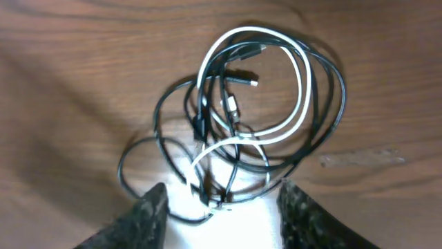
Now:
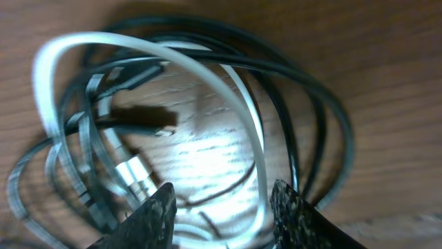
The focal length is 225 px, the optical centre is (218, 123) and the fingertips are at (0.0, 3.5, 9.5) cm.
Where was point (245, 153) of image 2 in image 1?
[290, 102]
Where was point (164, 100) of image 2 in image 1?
[254, 68]
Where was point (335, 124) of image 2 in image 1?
[339, 90]
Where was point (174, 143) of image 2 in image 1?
[253, 93]
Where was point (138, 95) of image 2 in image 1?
[241, 64]
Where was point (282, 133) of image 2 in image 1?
[312, 93]
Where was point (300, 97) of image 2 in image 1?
[322, 74]
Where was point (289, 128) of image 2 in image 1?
[315, 90]
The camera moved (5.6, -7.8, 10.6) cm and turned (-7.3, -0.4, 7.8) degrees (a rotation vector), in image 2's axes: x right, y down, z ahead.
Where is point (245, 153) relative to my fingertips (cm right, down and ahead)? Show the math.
Same point in image 1: (290, 102)
Lens distortion: small
With the camera's turn undone = (290, 102) rotated by (7.3, 0.4, -7.8) degrees = (288, 63)
Parallax in y = 63 - 153 = -90 px
Pixels from centre = 63 - 123 = -60 px
Depth = (focal length * move down - pixels from centre * move ahead) / parallax = (225 * (-7.8) - (-60) * 10.6) / (-90) = (-1755 - (-636)) / (-90) = -1119 / (-90) = 12.4 cm
Right of the camera = (x - centre x) * depth / focal length = (245 - 218) * 12.4 / 225 = 1.5 cm
Down from the camera = (y - centre y) * depth / focal length = (153 - 123) * 12.4 / 225 = 1.7 cm
Offset = (right, down, depth) - fingertips = (1.5, 1.7, 12.4) - (0.0, 3.5, 9.5) = (1.5, -1.8, 2.9) cm
Between the fingers? no
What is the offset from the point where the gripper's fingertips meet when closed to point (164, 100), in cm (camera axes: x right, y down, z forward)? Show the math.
Same point in image 1: (254, 68)
Lens distortion: small
With the camera's turn undone = (254, 68) rotated by (7.3, 0.4, -7.8) degrees = (247, 32)
Parallax in x = 247 - 164 = 83 px
Pixels from centre = 247 - 218 = 29 px
Depth = (focal length * move right - pixels from centre * move ahead) / parallax = (225 * 5.6 - 29 * 10.6) / 83 = (1260 - 307.4) / 83 = 952.6 / 83 = 11.5 cm
Right of the camera = (x - centre x) * depth / focal length = (164 - 218) * 11.5 / 225 = -2.8 cm
Down from the camera = (y - centre y) * depth / focal length = (100 - 123) * 11.5 / 225 = -1.2 cm
Offset = (right, down, depth) - fingertips = (-2.8, -1.2, 11.5) - (0.0, 3.5, 9.5) = (-2.8, -4.7, 2.0) cm
Between the fingers? no
